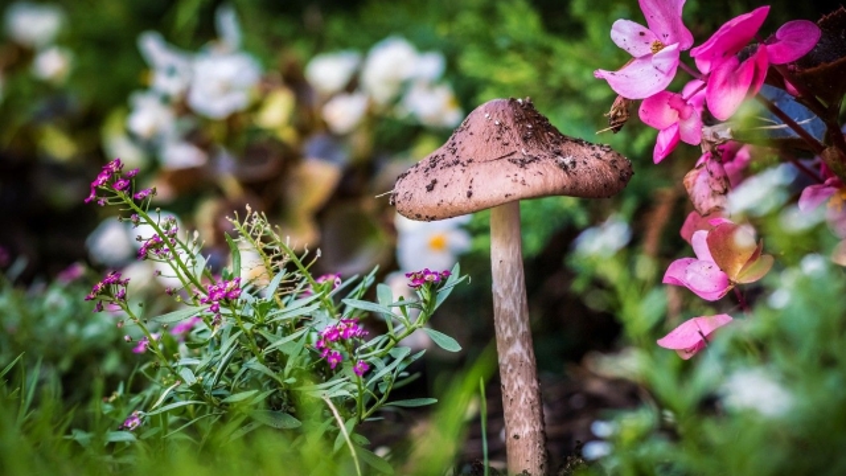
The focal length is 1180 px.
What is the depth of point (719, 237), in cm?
32.6
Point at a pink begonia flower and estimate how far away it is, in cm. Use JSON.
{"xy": [755, 65], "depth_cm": 31.2}
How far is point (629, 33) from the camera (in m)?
0.330
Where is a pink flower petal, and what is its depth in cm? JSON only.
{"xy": [643, 74], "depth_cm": 32.1}
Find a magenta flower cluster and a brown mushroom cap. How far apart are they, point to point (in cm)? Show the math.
Magenta flower cluster: at (115, 183), depth: about 33.1 cm
Brown mushroom cap: at (505, 165), depth: about 32.1 cm
Gap across the image: about 10.9 cm
Depth gap = 33.1 - 32.1 = 1.0 cm
Total distance = sqrt(gap across the image^2 + depth gap^2) = sqrt(10.9^2 + 1.0^2) = 10.9 cm
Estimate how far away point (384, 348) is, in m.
0.345
